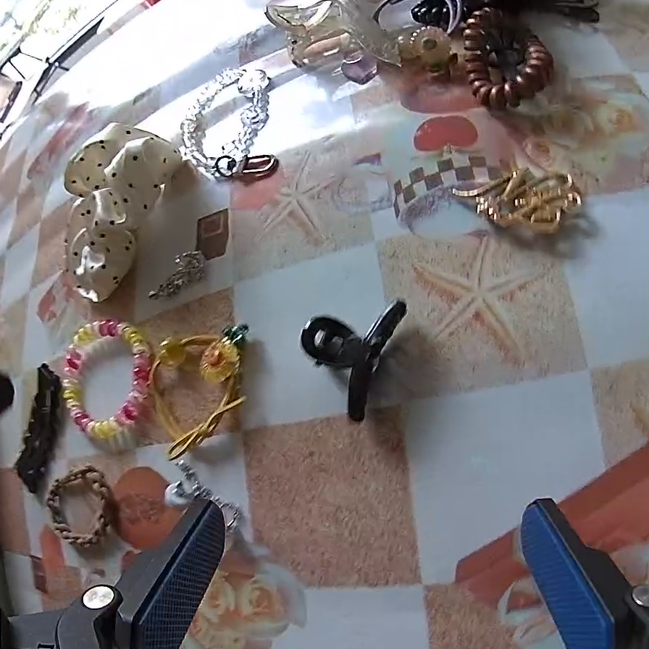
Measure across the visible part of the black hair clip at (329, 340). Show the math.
Physical span ≈ 2.7 cm
Edges: (302, 330), (378, 360)
Span in pixels = √((378 - 302)² + (360 - 330)²) = 82 px
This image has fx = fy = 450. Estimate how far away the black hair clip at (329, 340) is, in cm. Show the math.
Depth = focal length × physical span / span in pixels = 450 × 2.7 / 82 = 14.8 cm
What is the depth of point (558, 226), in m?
0.14
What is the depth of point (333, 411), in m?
0.16
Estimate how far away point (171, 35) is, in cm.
23.9
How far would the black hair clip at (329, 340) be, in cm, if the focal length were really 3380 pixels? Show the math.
Depth = focal length × physical span / span in pixels = 3380 × 2.7 / 82 = 111.3 cm
